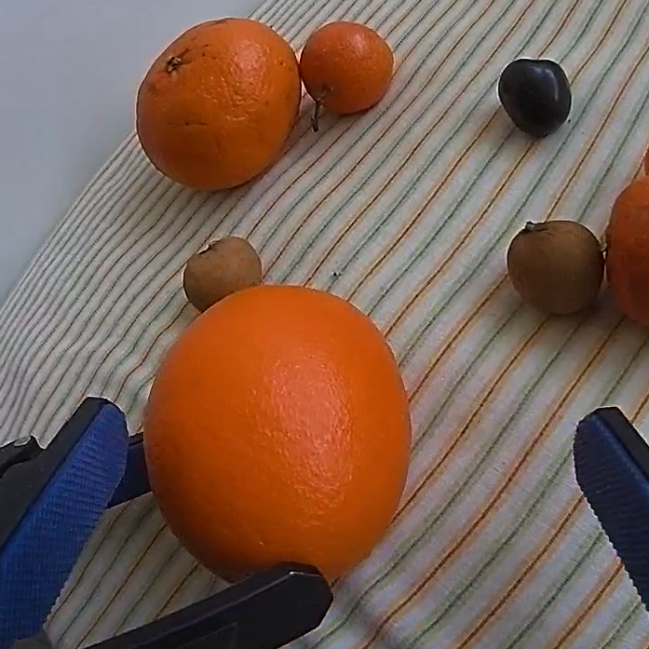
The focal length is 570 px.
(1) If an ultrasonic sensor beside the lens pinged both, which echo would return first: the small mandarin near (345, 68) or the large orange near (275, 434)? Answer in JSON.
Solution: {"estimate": "the large orange"}
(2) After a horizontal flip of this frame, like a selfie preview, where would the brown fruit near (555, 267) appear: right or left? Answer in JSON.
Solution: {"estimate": "left"}
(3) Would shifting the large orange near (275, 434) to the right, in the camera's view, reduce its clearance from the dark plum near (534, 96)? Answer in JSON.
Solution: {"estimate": "yes"}
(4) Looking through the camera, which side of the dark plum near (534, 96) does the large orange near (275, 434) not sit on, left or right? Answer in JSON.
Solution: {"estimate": "right"}
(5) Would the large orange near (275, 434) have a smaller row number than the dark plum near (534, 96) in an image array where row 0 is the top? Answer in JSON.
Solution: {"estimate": "no"}
